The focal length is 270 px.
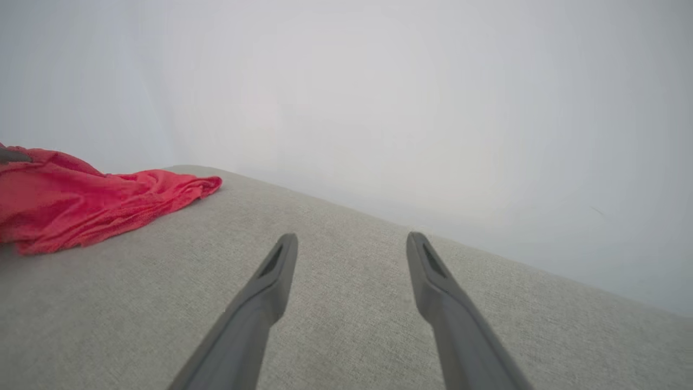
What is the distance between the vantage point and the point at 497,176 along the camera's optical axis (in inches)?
15.46

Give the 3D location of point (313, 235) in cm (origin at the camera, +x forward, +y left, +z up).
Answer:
(32.3, 3.9, -4.9)

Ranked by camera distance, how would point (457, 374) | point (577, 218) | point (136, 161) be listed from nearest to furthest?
point (457, 374)
point (577, 218)
point (136, 161)

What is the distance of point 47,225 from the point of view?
11.55 inches

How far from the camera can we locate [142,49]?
0.713 m

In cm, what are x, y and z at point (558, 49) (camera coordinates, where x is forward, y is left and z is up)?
(29.3, -23.7, 16.2)

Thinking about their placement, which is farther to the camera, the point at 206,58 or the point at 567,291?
the point at 206,58

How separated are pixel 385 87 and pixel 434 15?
11.2cm

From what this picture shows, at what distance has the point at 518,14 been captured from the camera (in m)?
0.296

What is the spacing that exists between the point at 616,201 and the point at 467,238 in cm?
20.1

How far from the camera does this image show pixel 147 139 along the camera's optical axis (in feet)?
2.814

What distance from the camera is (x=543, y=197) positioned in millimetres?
372

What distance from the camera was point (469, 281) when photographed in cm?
26.8

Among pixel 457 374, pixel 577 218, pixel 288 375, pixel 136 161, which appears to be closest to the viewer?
pixel 457 374

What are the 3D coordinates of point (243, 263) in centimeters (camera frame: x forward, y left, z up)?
(27.8, 10.6, -7.2)

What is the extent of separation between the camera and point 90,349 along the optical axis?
0.199 m

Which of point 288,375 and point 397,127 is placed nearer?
point 288,375

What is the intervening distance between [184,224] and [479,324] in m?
0.361

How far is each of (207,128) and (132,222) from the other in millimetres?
467

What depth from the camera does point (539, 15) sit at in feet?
0.944

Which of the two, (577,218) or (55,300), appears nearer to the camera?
(55,300)

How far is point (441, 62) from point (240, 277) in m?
0.360

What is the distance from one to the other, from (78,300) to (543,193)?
0.545 metres
